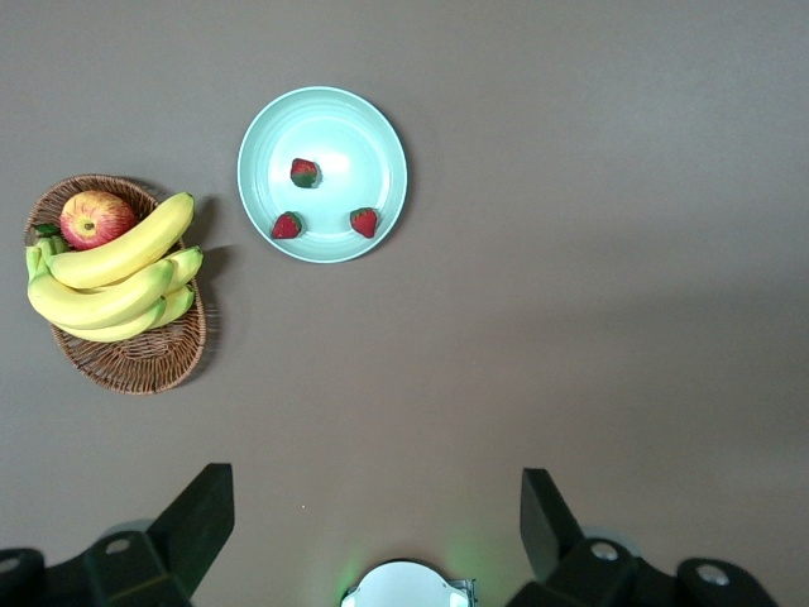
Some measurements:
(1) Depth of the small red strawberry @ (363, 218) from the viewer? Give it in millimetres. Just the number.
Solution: 570
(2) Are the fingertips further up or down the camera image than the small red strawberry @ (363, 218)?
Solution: down
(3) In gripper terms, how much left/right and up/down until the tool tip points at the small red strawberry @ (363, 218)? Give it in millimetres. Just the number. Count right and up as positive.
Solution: -43, 131
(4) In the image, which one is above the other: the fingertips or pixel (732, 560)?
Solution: the fingertips
